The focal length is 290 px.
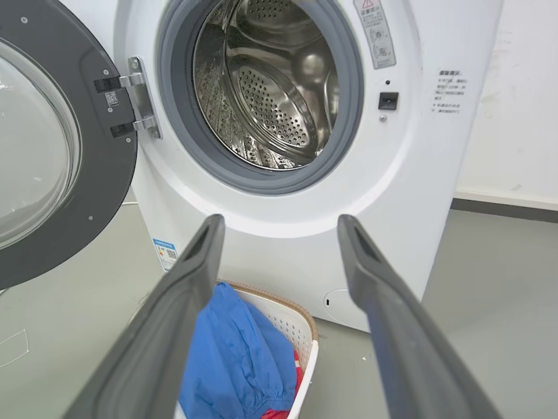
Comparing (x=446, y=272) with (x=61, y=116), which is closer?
(x=61, y=116)

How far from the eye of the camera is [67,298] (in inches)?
29.75

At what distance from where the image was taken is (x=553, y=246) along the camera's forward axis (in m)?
0.794

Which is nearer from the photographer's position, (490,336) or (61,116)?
(61,116)

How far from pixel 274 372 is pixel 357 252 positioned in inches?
17.12

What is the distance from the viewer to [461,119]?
326mm

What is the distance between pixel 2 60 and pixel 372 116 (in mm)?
477

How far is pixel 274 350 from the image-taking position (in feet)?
1.626

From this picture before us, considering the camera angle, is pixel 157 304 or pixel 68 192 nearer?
pixel 157 304

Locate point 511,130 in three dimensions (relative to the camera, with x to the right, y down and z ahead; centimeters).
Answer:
(65.6, -22.5, 80.2)

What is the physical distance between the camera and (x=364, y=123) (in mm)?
391

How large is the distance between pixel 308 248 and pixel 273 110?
1.530ft

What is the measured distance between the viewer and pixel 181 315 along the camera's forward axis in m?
0.073

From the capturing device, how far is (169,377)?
0.209ft

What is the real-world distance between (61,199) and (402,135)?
1.700ft

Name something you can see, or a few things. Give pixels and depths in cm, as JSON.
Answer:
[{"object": "steel drum", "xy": [278, 88], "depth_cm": 77.9}, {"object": "white wall", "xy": [557, 88], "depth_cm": 71.4}]

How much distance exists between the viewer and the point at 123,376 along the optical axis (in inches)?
2.24

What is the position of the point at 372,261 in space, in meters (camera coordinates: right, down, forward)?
(0.028, 0.015, 0.086)
